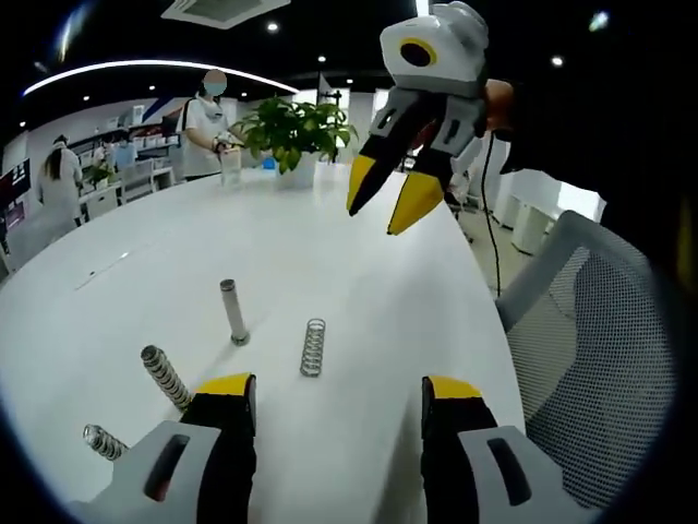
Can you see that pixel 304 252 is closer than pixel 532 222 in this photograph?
Yes

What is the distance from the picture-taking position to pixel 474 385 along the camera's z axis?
0.496 feet

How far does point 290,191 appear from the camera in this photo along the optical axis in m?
0.691

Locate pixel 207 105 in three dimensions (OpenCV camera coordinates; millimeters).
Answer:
(-870, -1058, 991)

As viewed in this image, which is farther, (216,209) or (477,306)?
(216,209)

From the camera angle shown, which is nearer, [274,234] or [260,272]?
[260,272]

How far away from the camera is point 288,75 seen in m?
3.661

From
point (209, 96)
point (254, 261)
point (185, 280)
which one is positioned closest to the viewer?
point (185, 280)

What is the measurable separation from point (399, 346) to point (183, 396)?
17.4cm

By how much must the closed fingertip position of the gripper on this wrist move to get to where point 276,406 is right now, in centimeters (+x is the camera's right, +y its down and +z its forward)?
(-4.9, 3.2, 1.5)

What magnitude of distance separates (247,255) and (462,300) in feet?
0.961

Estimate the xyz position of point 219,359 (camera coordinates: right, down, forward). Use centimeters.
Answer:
(-9.9, 7.0, 15.5)

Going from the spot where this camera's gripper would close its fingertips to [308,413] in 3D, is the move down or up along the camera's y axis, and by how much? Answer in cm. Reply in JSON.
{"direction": "down", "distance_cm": 3.5}

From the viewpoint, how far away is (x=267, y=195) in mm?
622

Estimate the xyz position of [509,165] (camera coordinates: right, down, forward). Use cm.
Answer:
(20.0, -12.8, 20.3)

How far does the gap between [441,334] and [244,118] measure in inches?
30.75

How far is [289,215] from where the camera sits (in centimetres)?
46.9

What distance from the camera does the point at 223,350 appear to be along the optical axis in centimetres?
16.3

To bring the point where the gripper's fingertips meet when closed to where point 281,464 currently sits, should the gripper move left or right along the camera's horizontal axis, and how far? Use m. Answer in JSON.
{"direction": "left", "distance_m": 0.040}

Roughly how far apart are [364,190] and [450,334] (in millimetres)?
157

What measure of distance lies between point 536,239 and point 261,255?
3532 millimetres

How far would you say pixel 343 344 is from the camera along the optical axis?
187mm

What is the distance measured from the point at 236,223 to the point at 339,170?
101.2cm

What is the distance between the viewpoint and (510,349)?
21.2 centimetres

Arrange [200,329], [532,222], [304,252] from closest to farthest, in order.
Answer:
[200,329] < [304,252] < [532,222]

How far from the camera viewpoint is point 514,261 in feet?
7.513

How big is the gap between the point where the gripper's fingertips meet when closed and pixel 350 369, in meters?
0.052
